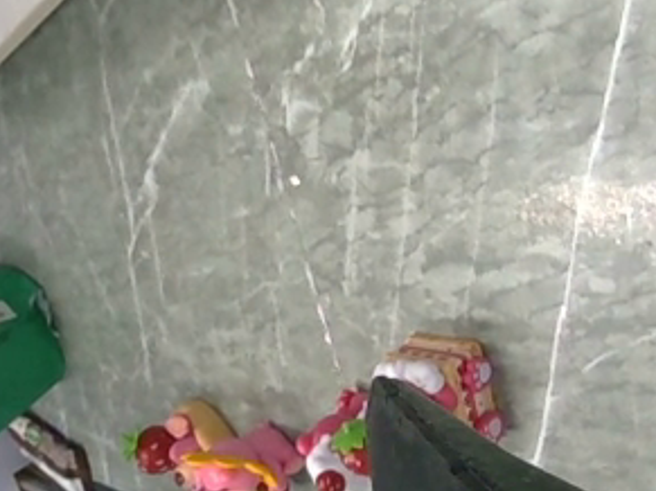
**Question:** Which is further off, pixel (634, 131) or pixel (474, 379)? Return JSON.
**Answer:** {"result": "pixel (474, 379)"}

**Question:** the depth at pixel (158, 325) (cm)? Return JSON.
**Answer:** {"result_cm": 57.1}

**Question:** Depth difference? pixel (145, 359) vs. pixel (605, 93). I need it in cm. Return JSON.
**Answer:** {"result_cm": 28.9}

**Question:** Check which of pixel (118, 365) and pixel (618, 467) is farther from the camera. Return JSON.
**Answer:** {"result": "pixel (118, 365)"}

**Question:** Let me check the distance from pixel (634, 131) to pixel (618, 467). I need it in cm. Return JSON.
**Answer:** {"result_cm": 13.7}

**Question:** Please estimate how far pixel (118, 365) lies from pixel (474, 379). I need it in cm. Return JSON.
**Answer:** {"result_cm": 33.4}

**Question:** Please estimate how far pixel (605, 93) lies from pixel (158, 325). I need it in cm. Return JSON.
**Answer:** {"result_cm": 34.3}

